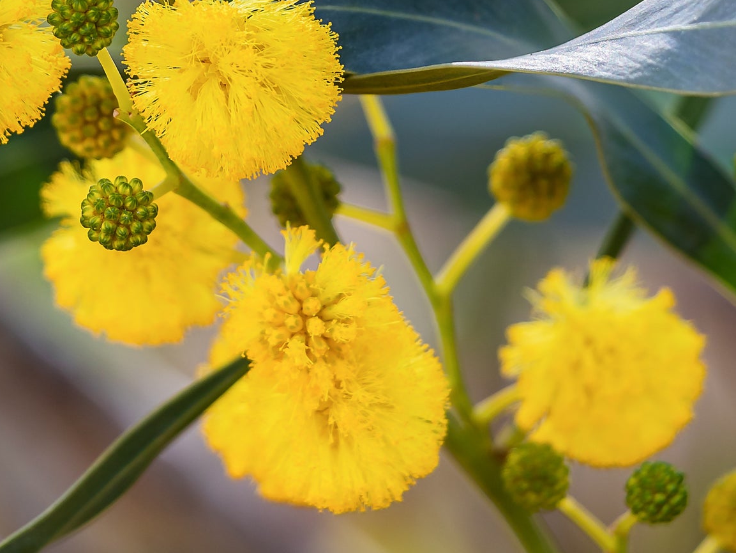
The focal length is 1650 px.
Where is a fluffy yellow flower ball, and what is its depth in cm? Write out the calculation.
Location: (325, 385)
Edges: (286, 231), (368, 507)
Size in pixels = √((368 − 286)² + (507 − 231)²) = 288 px
Real size ≈ 1.7 cm
Depth = focal length × real size ÷ size in pixels = 1650 × 1.7 ÷ 288 = 9.7 cm
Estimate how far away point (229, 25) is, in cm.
9.7
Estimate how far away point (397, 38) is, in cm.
10.6
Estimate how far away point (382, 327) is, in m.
0.100
